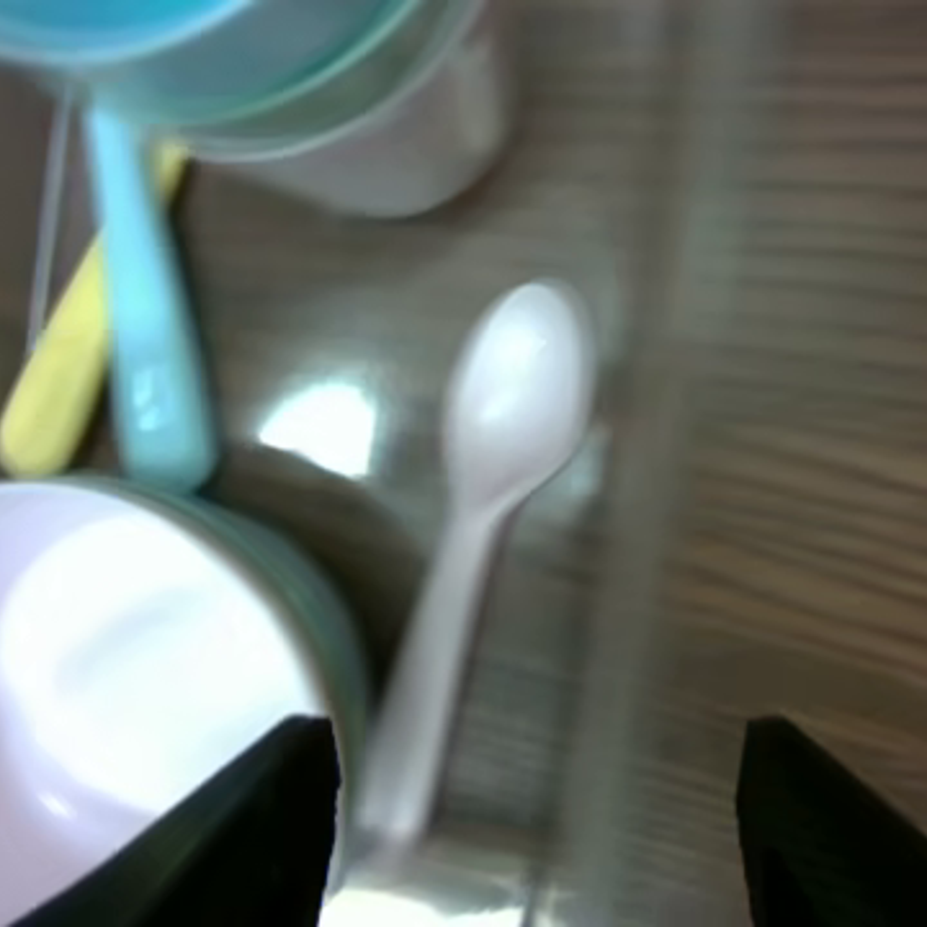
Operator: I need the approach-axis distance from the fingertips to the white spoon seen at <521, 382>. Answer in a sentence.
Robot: Ignoring sideways offset, the white spoon seen at <521, 382> is ahead of the fingertips along the approach axis by 132 millimetres.
